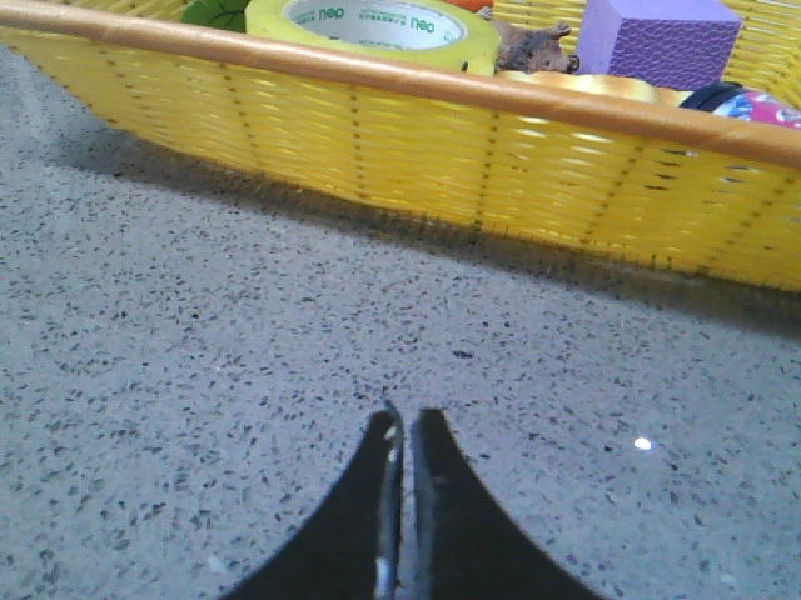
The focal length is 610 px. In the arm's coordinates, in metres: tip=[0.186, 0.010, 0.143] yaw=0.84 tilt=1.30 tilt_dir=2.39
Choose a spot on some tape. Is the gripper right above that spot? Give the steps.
Tape: pixel (377, 26)
Spot straight below the gripper: (396, 552)
Error right in the image ~ -0.011 m
Error up in the image ~ 0.255 m
Image right, in the arm's axes = (cos(yaw), sin(yaw)) = (cos(0.84), sin(0.84)) = (0.667, 0.745)
Image up, in the arm's axes = (-sin(yaw), cos(yaw)) = (-0.745, 0.667)
Move = error right * image right + error up * image up = -0.011 * (0.667, 0.745) + 0.255 * (-0.745, 0.667) = (-0.197, 0.162) m
Target = tip + move = (0.186, 0.010) + (-0.197, 0.162) = (-0.011, 0.172) m
Length of the move = sqrt((-0.197)**2 + 0.162**2) = 0.255 m
Lined up (within 0.02 m)? 0.255 >= 0.02, so no
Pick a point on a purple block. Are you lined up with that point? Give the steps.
Purple block: pixel (658, 38)
Spot straight below the gripper: (396, 552)
Error right in the image ~ 0.126 m
Error up in the image ~ 0.238 m
Image right, in the arm's axes = (cos(yaw), sin(yaw)) = (cos(0.84), sin(0.84)) = (0.667, 0.745)
Image up, in the arm's axes = (-sin(yaw), cos(yaw)) = (-0.745, 0.667)
Move = error right * image right + error up * image up = 0.126 * (0.667, 0.745) + 0.238 * (-0.745, 0.667) = (-0.093, 0.253) m
Target = tip + move = (0.186, 0.010) + (-0.093, 0.253) = (0.093, 0.263) m
Length of the move = sqrt((-0.093)**2 + 0.253**2) = 0.270 m
Lined up (within 0.02 m)? 0.270 >= 0.02, so no
